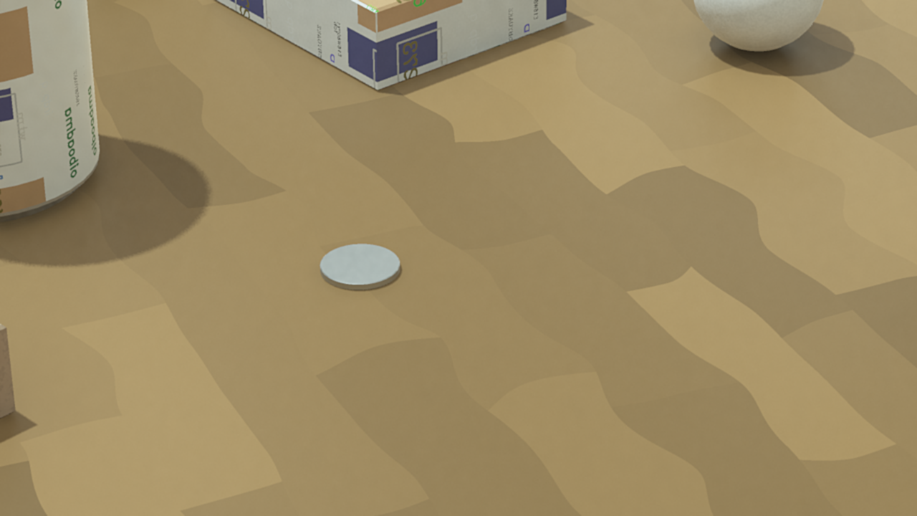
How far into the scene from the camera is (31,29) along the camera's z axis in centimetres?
71.3

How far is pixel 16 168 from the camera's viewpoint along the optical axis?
0.728m

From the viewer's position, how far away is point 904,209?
740 millimetres

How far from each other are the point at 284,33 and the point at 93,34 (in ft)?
0.193

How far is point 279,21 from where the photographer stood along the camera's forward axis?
83.3 cm

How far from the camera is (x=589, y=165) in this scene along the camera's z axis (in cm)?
76.3

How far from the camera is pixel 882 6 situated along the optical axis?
851 millimetres

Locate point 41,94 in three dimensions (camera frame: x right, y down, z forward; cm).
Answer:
(-11.0, -4.3, 72.4)

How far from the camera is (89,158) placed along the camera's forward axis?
0.750 m

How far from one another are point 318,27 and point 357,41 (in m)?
0.020

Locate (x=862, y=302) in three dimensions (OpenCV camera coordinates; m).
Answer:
(0.103, 0.011, 0.699)

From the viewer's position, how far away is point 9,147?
72.5cm

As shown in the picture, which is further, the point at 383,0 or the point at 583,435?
the point at 383,0

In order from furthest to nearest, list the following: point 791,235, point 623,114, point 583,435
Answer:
point 623,114
point 791,235
point 583,435

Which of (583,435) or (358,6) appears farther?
(358,6)

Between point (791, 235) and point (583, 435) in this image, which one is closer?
point (583, 435)

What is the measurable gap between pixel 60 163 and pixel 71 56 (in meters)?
0.029

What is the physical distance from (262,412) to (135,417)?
3.0cm

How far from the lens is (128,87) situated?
808 millimetres

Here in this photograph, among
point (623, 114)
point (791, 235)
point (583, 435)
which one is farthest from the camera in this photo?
point (623, 114)

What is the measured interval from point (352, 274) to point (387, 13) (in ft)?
0.371

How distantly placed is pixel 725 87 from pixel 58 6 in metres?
0.202

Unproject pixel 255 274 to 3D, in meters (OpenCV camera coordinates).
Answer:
(-0.053, 0.004, 0.713)
